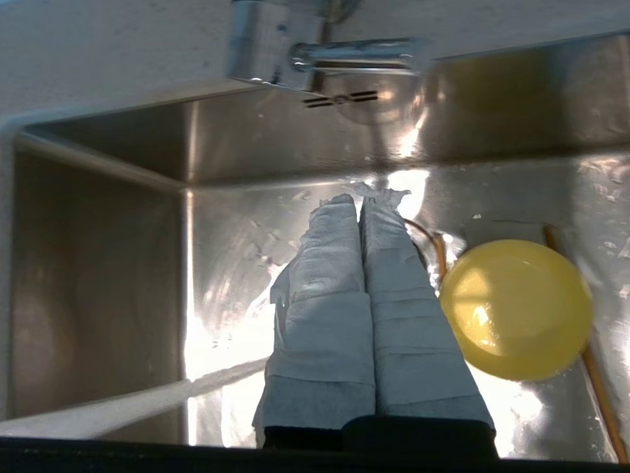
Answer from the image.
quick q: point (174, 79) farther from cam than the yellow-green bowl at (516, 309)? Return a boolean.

False

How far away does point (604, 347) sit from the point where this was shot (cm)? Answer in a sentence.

Seen from the camera, point (604, 347) lies at a depth of 36.6 cm.

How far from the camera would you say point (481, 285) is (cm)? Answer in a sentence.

The distance from the camera to point (481, 285) is 36.9 cm.

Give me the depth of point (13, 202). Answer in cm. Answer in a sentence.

Seen from the camera, point (13, 202) lies at a depth of 32.8 cm.

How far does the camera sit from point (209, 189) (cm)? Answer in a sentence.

The range from the camera to point (209, 189) is 49.3 cm.

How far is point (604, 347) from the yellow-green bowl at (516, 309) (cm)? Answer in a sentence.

In the real scene, point (604, 347) and the yellow-green bowl at (516, 309) are separated by 9.1 cm, point to point.

